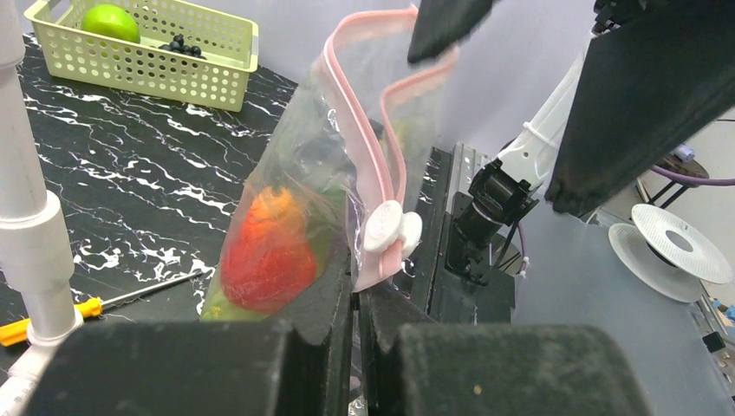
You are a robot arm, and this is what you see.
Let me know the depth of the white slider at pixel (390, 230). Report lengths in millimeters. Answer in JSON.

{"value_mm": 98}

Tell me the distance between the camera and the red fruit at pixel (269, 261). Report lengths in millimeters. Answer in JSON.

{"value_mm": 183}

Taking the surface at (525, 229) as the closer one, how much farther is the surface at (725, 199) (millimeters)? Answer in JSON.

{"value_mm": 1220}

Measure how far the pink zipper at pixel (368, 147) and the white slider at pixel (390, 230) are from each other. Report lengths in millimeters. Answer in JSON.

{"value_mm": 34}

At what distance from the camera does the pink zipper at pixel (368, 147) appear (millimeters)? Answer in JSON.

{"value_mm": 121}

What is the distance between the red fruit at pixel (269, 261) and the surface at (294, 190), measured point to point (millimeters)? Answer in JSON.

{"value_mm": 44}

Tell me the distance from the viewpoint to the surface at (121, 152). Report lengths in millimeters. Answer in JSON.

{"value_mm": 485}

